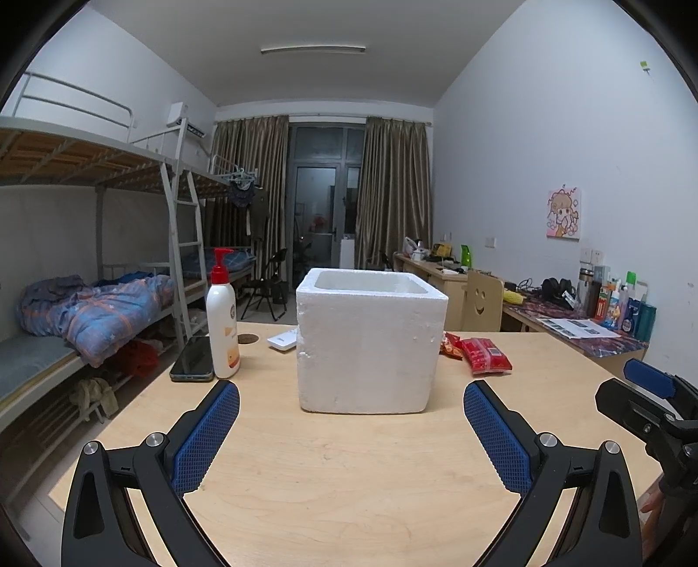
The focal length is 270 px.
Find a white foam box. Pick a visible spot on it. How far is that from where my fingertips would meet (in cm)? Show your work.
Where the fingertips would meet: at (350, 373), depth ≈ 13.1 cm
White foam box: at (369, 329), depth ≈ 29.6 cm
Ahead = object depth − fingertip depth = 29.6 − 13.1 = 16.5 cm
Right of the fingertips ≈ 2.1 cm
Down from the fingertips ≈ -0.6 cm
Straight-line distance = √(ahead² + right² + down²) = √(16.5² + 2.1² + (-0.6)²) = 16.6 cm
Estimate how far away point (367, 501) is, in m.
0.195
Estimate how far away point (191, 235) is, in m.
3.222
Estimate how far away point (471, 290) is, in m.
1.231
